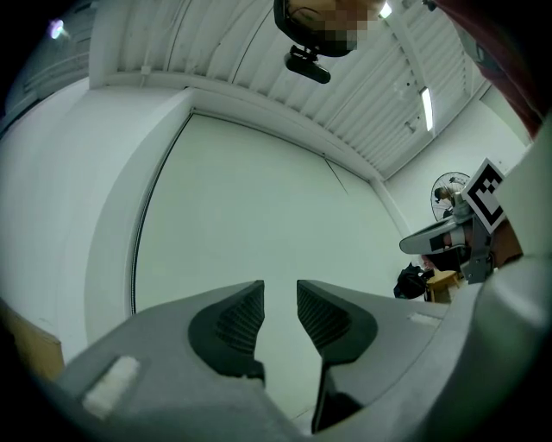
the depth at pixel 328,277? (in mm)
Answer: 644 millimetres
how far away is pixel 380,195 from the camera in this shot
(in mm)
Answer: 2509 millimetres
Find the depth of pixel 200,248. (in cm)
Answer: 42.7 centimetres
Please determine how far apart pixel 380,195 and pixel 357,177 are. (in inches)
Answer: 32.3 inches
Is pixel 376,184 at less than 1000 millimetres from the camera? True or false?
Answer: False
